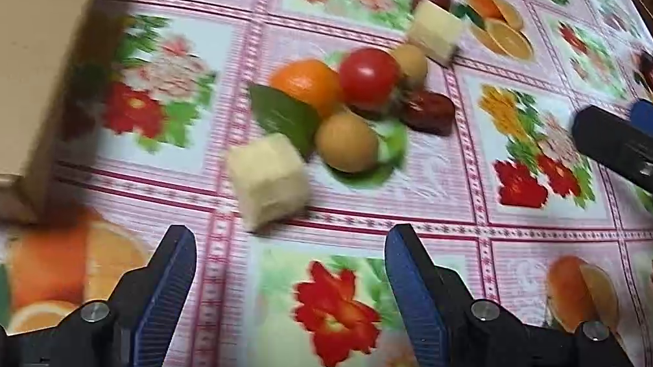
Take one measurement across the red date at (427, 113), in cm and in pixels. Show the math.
Actual size ≈ 2.1 cm
Edges: (424, 132), (432, 92)
Size in pixels = sqrt((432 - 424)^2 + (132 - 92)^2) = 41 px
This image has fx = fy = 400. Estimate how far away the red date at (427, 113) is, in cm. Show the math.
Depth = focal length * actual size / size in pixels = 400 * 2.1 / 41 = 20.5 cm
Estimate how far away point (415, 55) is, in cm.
20.9
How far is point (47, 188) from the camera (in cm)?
13.9
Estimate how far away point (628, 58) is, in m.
0.33
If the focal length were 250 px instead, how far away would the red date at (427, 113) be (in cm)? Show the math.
Depth = focal length * actual size / size in pixels = 250 * 2.1 / 41 = 12.8 cm
